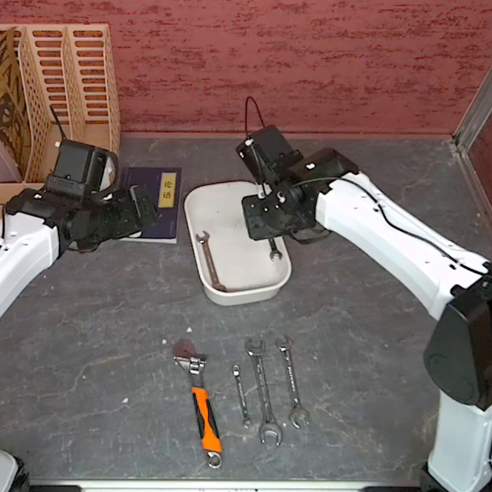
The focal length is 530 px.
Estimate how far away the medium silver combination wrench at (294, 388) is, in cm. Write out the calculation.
Edges: (287, 345), (301, 430)
True span ≈ 13.5 cm
Span in the image = sqrt((301 - 287)^2 + (430 - 345)^2) = 86 px
Depth = focal length * true span / span in the image = 530 * 13.5 / 86 = 83.2 cm
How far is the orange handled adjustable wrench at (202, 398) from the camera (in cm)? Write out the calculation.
Edges: (183, 337), (222, 460)
True span ≈ 20.1 cm
Span in the image = sqrt((222 - 183)^2 + (460 - 337)^2) = 129 px
Depth = focal length * true span / span in the image = 530 * 20.1 / 129 = 82.6 cm
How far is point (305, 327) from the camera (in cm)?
94.7
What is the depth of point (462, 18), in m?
1.039
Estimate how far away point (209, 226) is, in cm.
107.6
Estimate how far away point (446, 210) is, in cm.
111.3
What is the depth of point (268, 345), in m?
0.918
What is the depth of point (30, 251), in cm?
56.2
